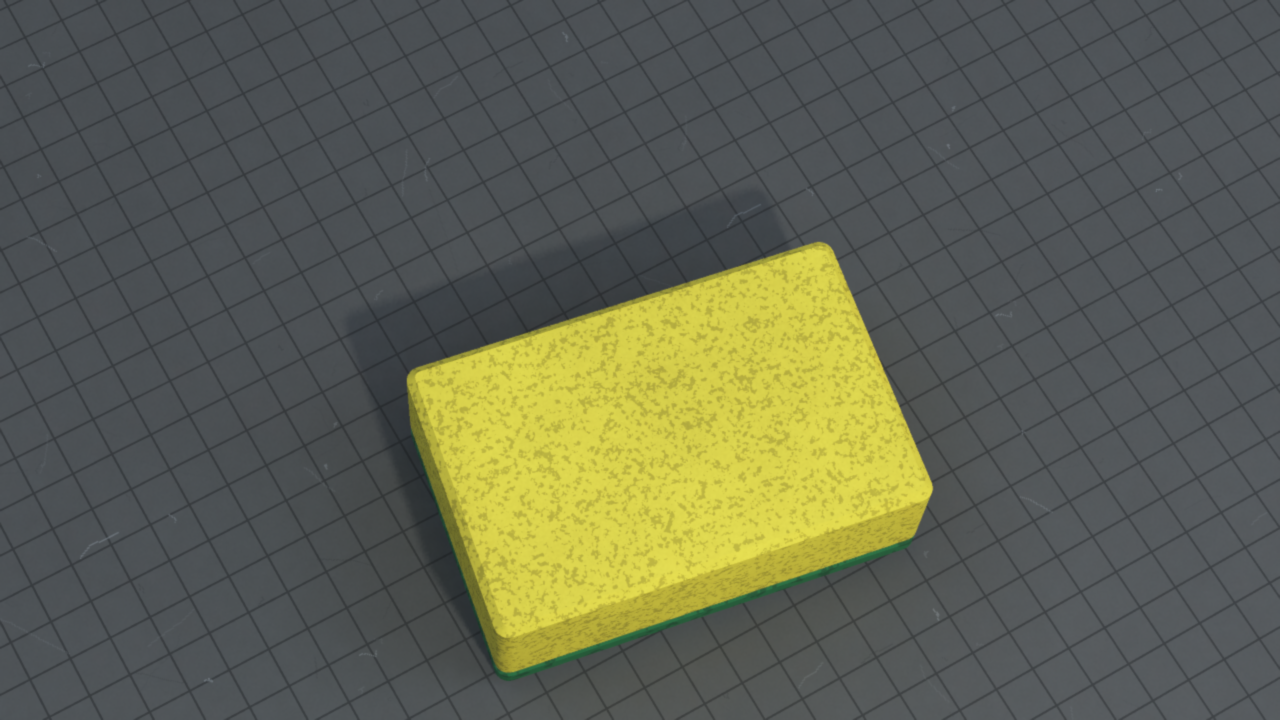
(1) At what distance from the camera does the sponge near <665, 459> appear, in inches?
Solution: Estimated at 25.7 in.
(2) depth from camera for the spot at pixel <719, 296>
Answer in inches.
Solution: About 26.4 in from the camera.
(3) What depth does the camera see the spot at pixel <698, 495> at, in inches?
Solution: About 25.6 in.
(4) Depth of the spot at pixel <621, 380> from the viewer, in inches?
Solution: Roughly 26.0 in from the viewpoint.
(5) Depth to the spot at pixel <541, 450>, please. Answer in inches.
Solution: Depth: 25.7 in.
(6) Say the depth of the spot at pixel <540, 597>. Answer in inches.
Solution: The depth is 25.1 in.
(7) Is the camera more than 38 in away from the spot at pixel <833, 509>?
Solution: no
